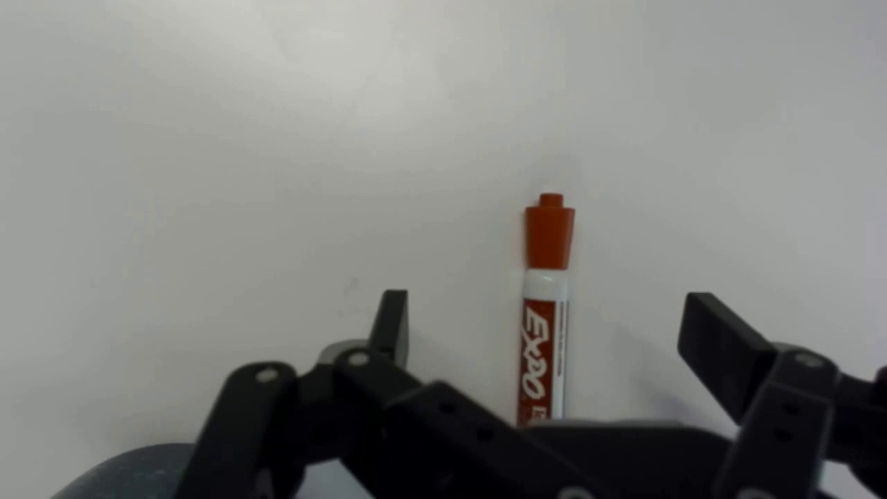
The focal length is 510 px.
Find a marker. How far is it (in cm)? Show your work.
Location: (549, 217)
Endpoints: (522, 309), (567, 311)
Size in the image = sqrt((567 - 522)^2 + (311 - 309)^2) = 45 px
Actual size: about 1.6 cm
Distance from the camera = focal length * actual size / size in the image = 510 * 1.6 / 45 = 18.1 cm
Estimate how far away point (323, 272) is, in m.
0.188
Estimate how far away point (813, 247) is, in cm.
21.6
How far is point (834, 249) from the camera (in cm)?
21.8
